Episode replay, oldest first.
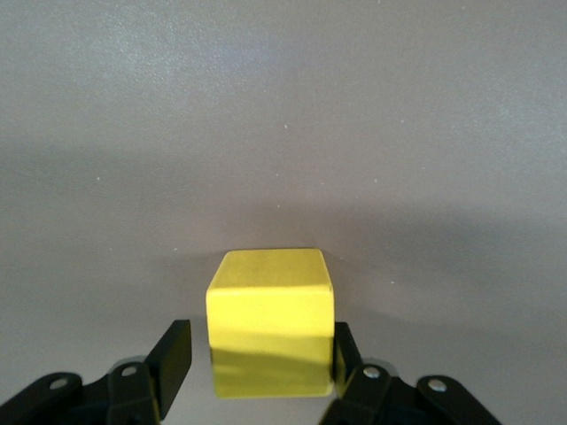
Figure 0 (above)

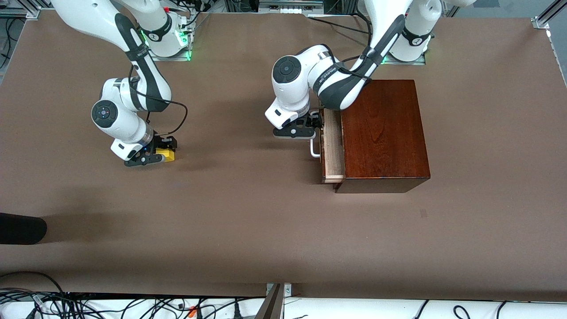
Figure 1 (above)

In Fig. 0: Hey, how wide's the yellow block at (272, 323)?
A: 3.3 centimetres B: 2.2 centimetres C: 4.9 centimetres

C

